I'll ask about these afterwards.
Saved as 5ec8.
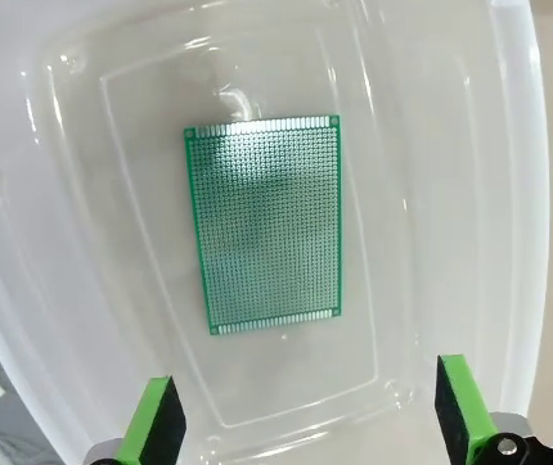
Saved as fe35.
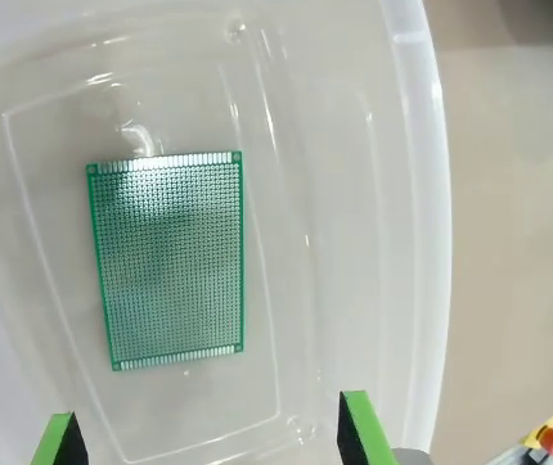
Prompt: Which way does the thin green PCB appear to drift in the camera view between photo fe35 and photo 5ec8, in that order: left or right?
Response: right

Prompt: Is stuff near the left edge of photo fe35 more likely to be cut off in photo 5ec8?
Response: no

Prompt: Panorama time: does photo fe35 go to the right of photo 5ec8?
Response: yes

